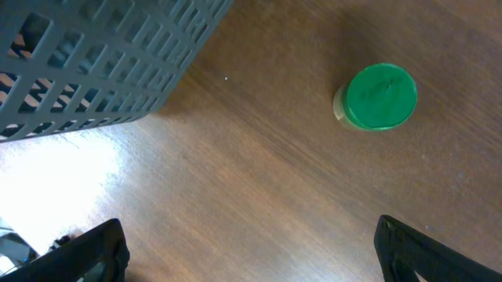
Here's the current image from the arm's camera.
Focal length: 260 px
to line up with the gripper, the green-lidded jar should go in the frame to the left.
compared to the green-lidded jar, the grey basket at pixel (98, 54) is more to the left in this shot.
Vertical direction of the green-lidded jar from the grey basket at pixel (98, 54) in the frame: down
